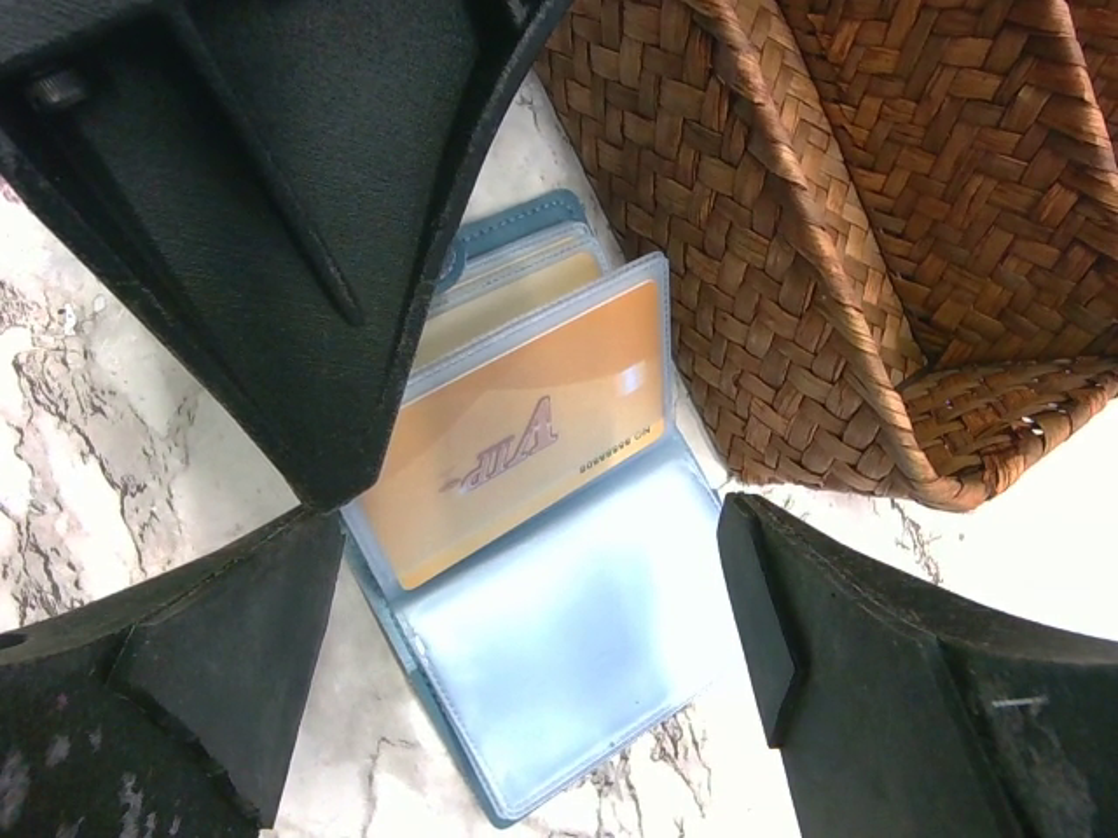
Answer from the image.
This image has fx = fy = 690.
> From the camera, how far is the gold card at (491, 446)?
0.162 m
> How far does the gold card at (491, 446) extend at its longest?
0.083 m
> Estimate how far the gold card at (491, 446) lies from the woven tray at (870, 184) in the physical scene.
0.183 m
